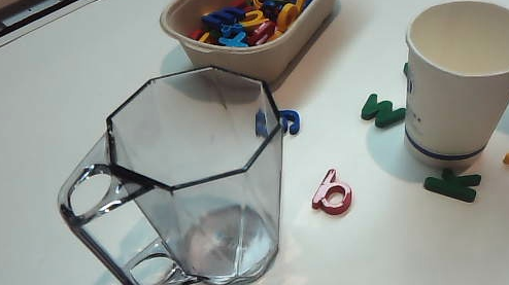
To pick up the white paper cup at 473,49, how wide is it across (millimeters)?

About 65 millimeters

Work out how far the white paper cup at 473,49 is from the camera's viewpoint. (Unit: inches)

About 11.8 inches

